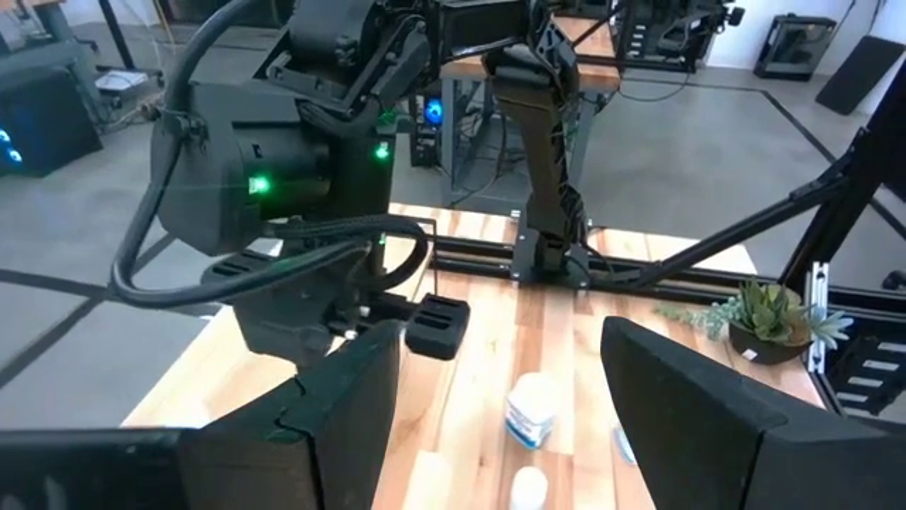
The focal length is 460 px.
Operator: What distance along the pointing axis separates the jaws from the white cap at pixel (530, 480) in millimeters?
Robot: 247
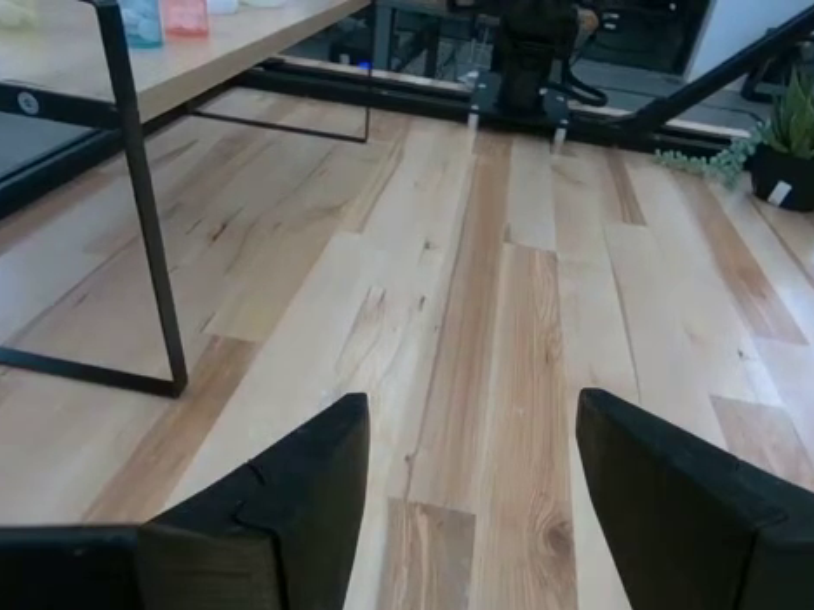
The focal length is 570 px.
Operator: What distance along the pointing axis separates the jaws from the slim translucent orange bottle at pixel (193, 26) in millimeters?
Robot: 229
